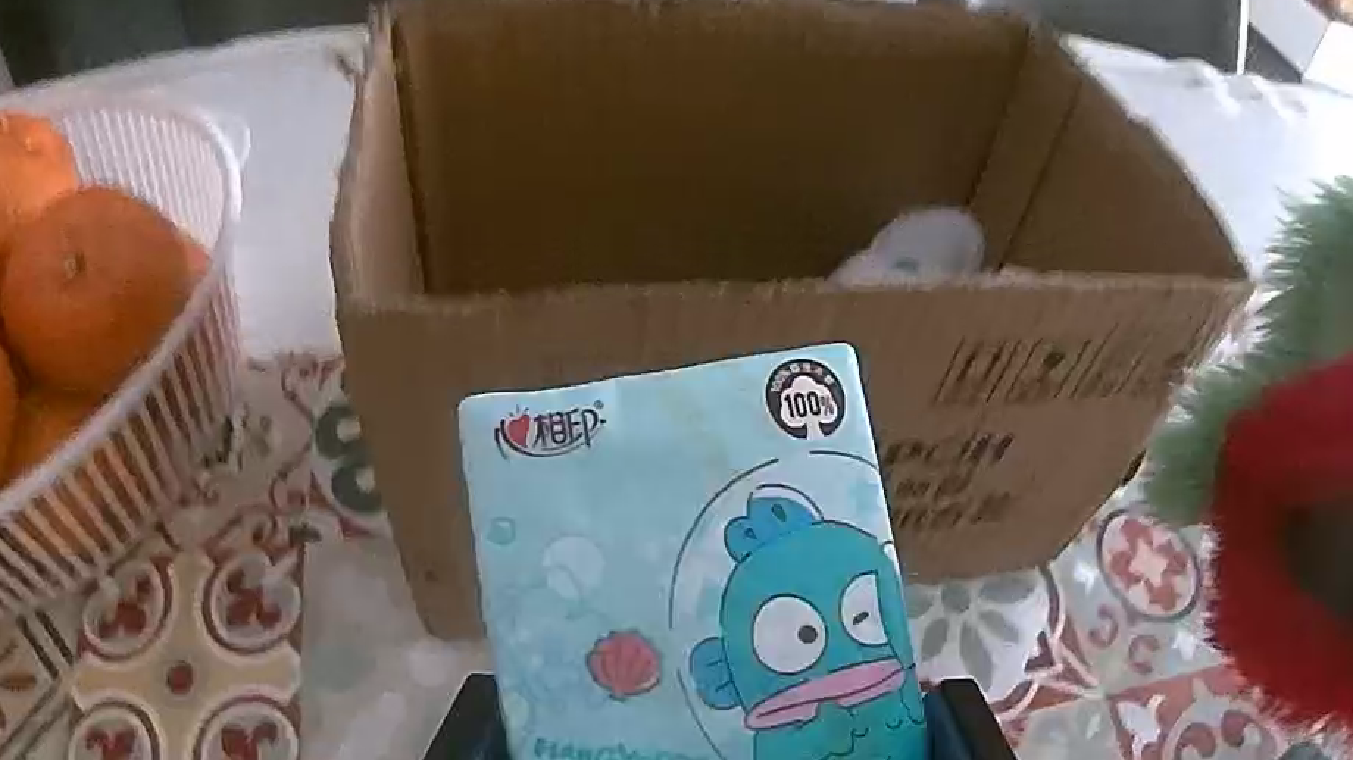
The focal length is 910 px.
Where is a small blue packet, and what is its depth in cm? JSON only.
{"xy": [684, 540], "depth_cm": 10.6}
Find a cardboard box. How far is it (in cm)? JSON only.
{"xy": [586, 183], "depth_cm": 31.4}
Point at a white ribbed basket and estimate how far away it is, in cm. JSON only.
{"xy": [47, 534], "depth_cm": 24.0}
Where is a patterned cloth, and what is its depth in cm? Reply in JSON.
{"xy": [186, 719], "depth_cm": 25.8}
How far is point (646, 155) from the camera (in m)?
0.309
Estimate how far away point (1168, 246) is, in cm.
24.7
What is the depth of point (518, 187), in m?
0.309
